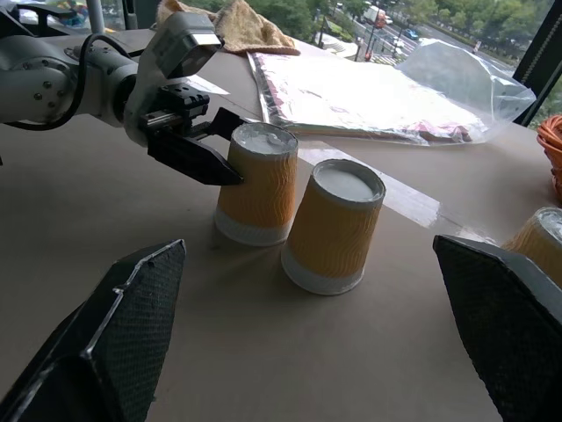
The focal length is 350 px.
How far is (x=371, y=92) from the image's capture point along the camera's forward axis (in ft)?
1.938

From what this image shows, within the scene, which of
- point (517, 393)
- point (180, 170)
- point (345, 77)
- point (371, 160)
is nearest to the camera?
point (517, 393)

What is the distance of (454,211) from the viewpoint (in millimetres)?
368

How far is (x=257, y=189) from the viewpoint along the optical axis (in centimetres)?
26.9

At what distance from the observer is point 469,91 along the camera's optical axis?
22.75 inches

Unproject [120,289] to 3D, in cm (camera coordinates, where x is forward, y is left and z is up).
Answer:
(6.8, 3.1, -1.5)

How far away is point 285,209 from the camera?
11.41 inches

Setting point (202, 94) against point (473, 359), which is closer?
point (473, 359)

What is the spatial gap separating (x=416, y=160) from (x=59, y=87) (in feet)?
1.311

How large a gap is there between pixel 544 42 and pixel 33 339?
3.322 ft

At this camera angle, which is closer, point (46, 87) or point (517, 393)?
point (517, 393)

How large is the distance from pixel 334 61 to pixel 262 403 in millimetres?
657

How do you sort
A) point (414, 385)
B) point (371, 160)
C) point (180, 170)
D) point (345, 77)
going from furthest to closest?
point (345, 77) → point (371, 160) → point (180, 170) → point (414, 385)

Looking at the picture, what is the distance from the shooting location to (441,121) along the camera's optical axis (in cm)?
53.0

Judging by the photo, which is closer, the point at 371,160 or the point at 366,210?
the point at 366,210

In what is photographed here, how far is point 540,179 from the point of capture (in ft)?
1.469

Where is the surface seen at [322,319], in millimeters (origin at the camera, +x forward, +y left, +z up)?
(246, -32, -77)

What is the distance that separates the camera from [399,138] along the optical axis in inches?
19.39

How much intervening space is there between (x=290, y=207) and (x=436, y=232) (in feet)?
0.507

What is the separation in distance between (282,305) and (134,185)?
0.186 m

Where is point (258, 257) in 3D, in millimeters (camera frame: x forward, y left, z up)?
(285, 15, -37)

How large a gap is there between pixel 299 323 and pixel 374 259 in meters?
0.096

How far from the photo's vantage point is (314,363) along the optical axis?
22.1cm
